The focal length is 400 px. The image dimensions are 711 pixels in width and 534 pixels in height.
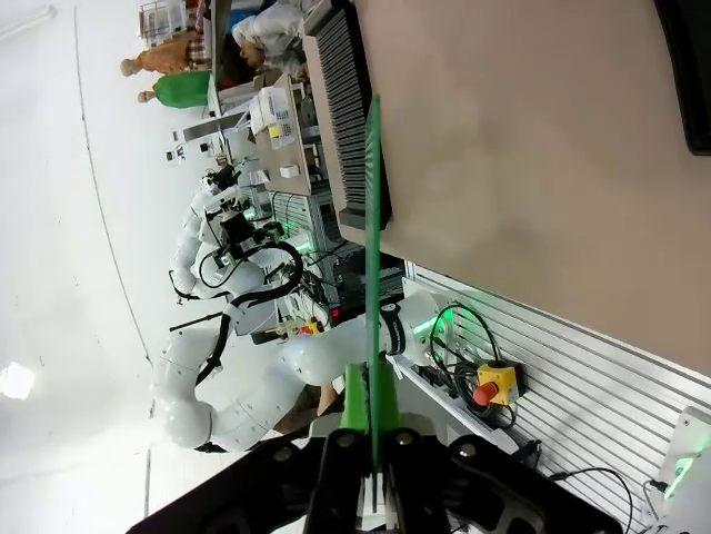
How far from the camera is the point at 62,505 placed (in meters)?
2.68

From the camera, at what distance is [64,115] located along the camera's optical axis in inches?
154.41

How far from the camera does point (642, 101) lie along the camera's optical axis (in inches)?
10.33

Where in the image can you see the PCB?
(374, 256)

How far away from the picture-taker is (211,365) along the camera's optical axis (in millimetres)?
930

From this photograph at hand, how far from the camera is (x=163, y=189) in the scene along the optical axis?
477.8 cm

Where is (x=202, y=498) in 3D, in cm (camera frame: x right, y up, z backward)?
(-3.8, -5.4, -8.1)

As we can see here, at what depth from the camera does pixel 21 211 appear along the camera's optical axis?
3.84m

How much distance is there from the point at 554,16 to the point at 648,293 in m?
0.29

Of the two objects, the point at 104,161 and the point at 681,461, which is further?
the point at 104,161

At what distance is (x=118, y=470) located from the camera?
3293 mm

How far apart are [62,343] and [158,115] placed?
336.4 cm

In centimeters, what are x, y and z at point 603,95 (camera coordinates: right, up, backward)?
(23.1, 17.1, -29.9)

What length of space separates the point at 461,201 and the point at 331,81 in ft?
1.46

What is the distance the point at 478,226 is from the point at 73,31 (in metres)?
6.05

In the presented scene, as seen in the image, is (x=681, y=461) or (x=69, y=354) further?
(x=69, y=354)

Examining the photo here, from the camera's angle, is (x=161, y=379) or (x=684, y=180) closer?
(x=684, y=180)

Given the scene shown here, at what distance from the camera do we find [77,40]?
12.226 ft
